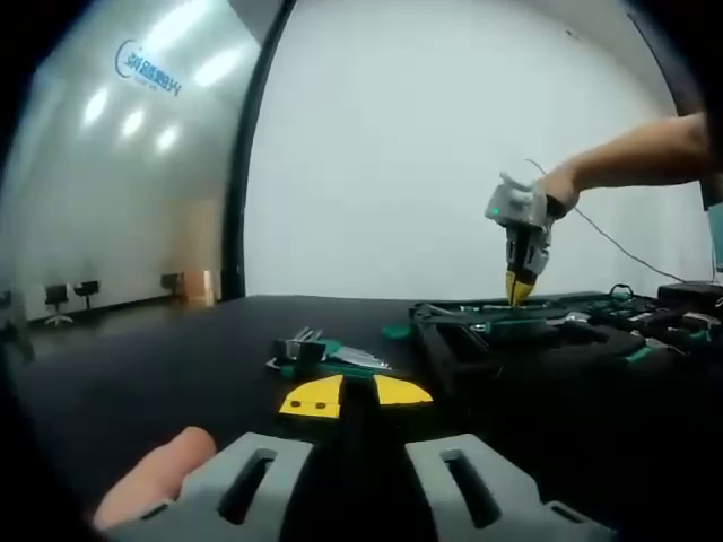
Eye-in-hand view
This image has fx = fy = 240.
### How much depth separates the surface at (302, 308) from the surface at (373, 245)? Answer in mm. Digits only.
141

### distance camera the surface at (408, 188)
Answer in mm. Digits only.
613

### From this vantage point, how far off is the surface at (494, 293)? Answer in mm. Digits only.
605

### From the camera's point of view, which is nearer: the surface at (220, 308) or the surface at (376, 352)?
surface at (376, 352)

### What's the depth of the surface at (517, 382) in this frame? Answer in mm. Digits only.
114

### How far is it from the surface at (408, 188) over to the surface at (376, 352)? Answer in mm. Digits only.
483

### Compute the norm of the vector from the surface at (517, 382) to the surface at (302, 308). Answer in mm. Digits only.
441

